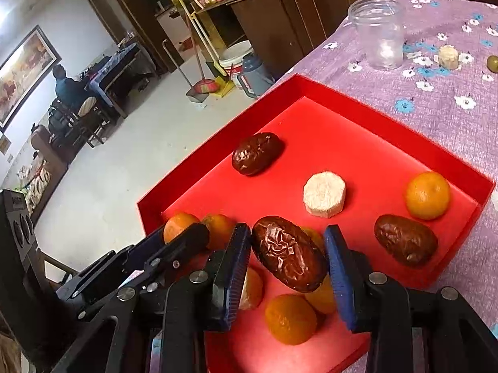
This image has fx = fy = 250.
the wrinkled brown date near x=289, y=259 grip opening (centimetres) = 2.5
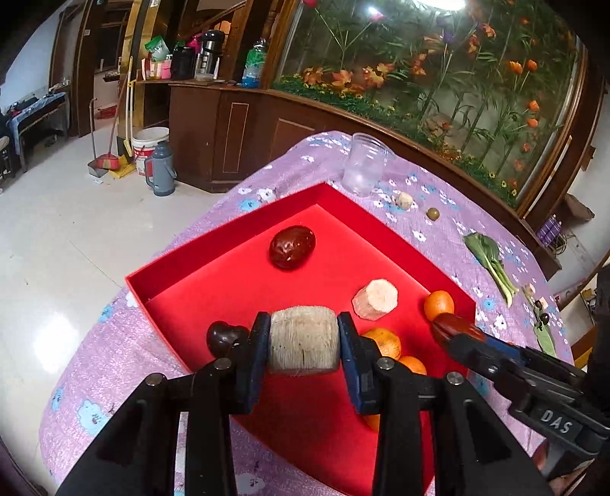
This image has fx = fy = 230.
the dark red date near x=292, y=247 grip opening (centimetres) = 3.4
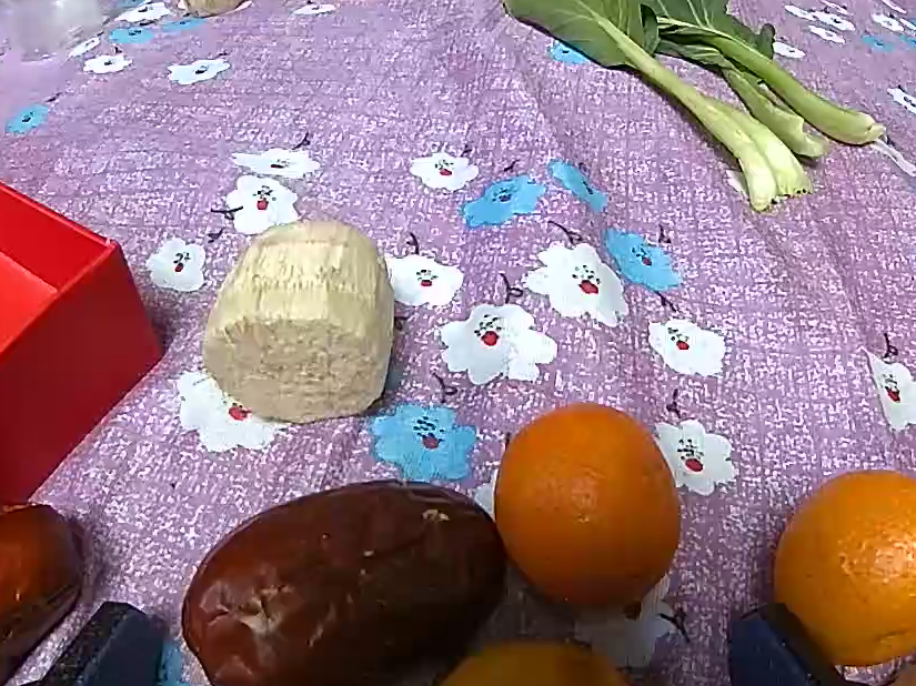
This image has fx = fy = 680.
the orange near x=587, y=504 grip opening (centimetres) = 2.9
